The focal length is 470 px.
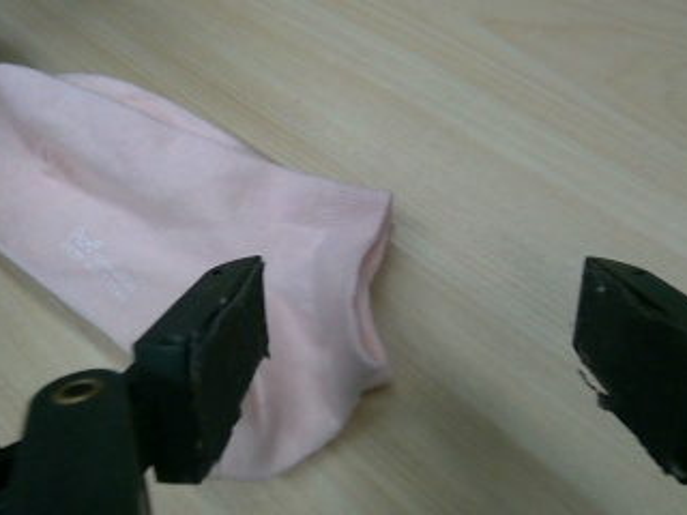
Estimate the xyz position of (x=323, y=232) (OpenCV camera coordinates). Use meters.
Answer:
(-0.007, -0.008, 0.162)

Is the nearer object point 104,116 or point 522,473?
point 522,473

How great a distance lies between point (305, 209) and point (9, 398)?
12.4 cm

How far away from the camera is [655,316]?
0.228ft

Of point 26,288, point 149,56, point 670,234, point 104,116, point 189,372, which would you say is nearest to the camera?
point 189,372

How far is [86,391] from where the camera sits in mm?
66

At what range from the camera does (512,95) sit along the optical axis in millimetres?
179

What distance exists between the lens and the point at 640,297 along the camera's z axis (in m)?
0.074

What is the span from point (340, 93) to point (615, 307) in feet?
0.487

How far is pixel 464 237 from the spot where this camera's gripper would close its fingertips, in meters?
0.057

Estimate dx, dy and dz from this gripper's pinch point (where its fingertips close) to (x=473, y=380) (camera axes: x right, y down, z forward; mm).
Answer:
(22, 32, 31)

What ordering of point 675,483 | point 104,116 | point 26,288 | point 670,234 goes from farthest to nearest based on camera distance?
point 26,288, point 104,116, point 670,234, point 675,483

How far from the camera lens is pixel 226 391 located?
0.255ft

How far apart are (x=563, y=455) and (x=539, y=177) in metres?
0.093

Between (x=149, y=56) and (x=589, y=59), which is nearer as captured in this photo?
(x=589, y=59)

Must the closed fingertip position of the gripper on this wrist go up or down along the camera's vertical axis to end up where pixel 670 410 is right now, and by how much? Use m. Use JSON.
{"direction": "down", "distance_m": 0.017}

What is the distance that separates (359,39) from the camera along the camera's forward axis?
205mm

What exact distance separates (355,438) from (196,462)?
8.1 cm

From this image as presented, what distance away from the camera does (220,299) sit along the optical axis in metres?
0.080

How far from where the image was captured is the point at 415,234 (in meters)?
0.165

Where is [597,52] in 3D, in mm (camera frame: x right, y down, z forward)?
(102, -83, 179)

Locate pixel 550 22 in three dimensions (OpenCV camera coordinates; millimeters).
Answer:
(87, -99, 189)

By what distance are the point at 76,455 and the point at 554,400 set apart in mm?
125

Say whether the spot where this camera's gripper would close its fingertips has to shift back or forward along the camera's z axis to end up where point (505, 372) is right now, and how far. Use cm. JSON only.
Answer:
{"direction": "forward", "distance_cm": 3.0}

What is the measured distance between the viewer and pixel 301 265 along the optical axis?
161 millimetres

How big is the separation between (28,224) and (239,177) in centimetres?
8.4

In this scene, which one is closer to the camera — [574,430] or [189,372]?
[189,372]
